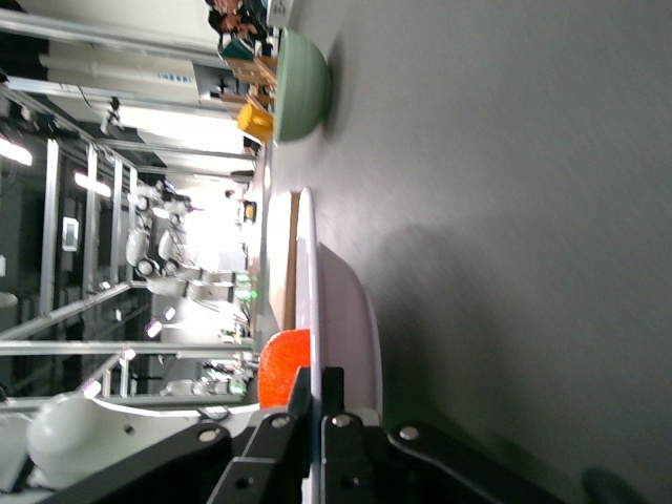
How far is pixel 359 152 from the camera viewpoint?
340 millimetres

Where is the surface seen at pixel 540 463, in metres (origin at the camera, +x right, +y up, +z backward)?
(0.061, -0.064, -0.123)

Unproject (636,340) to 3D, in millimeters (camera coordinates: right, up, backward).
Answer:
(71, -21, -96)

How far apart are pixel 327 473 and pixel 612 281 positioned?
8.5 centimetres

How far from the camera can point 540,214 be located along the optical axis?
13.1 centimetres

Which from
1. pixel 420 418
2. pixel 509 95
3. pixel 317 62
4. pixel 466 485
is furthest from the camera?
pixel 317 62

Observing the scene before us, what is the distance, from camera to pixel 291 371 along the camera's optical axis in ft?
0.603

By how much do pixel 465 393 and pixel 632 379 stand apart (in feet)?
0.245

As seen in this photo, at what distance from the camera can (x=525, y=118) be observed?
5.54 inches

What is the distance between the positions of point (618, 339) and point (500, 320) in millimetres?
47

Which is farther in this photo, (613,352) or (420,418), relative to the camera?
(420,418)

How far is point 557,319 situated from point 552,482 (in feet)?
0.156

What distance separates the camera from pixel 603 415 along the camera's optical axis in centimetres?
10.3

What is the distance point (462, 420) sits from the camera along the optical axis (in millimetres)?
165

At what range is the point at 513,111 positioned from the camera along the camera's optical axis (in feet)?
0.481

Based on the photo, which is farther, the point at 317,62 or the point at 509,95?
the point at 317,62

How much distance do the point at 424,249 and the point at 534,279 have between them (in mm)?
81

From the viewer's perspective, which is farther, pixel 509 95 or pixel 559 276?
pixel 509 95

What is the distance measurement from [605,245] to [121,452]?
72.0 centimetres

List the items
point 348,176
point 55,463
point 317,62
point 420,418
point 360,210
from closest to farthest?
point 420,418
point 360,210
point 348,176
point 317,62
point 55,463

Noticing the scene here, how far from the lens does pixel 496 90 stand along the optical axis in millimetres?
158

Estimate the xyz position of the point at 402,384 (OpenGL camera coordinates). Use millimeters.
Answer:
(35, -72, -222)

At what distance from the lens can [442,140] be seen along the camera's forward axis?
0.199 metres
